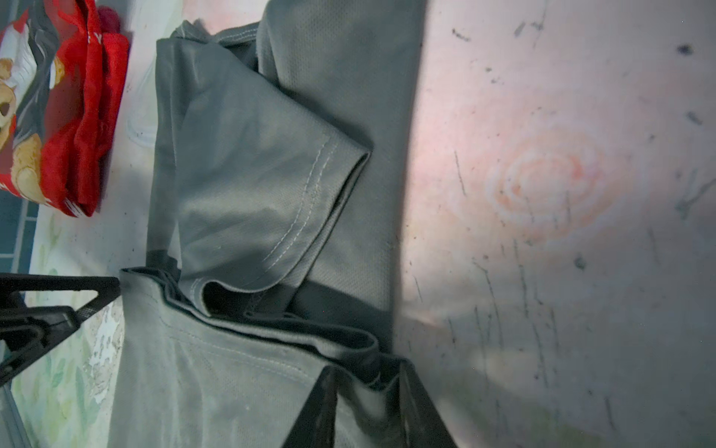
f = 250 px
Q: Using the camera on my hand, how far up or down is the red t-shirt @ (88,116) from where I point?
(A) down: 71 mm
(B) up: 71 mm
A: B
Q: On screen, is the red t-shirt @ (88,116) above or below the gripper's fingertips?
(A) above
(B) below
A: A
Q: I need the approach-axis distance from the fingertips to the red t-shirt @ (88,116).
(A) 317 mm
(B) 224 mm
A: B
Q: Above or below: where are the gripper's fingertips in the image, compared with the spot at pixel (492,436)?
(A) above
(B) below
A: A
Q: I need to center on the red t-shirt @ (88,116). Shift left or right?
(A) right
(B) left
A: B
